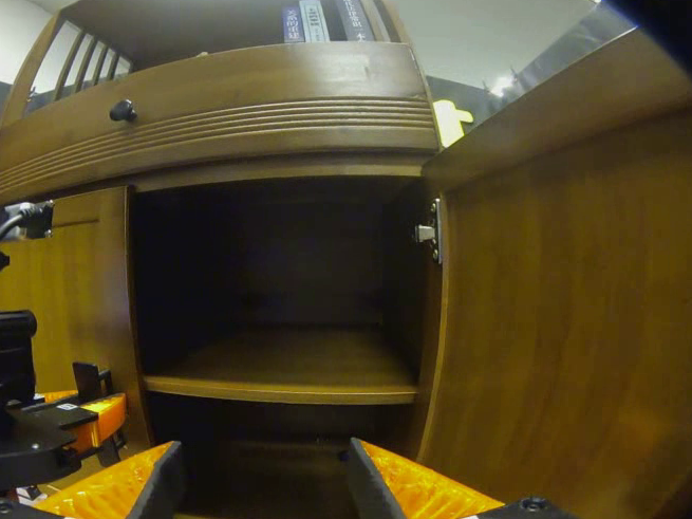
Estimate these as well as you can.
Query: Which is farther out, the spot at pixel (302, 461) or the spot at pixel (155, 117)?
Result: The spot at pixel (302, 461), it's more distant.
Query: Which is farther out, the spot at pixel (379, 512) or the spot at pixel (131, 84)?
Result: The spot at pixel (131, 84), it's more distant.
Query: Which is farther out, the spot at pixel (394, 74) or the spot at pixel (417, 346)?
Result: The spot at pixel (417, 346), it's more distant.
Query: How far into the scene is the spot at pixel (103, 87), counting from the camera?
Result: It's roughly 25.8 cm from the lens.
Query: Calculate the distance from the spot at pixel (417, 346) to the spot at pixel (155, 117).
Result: They're about 36.4 cm apart.
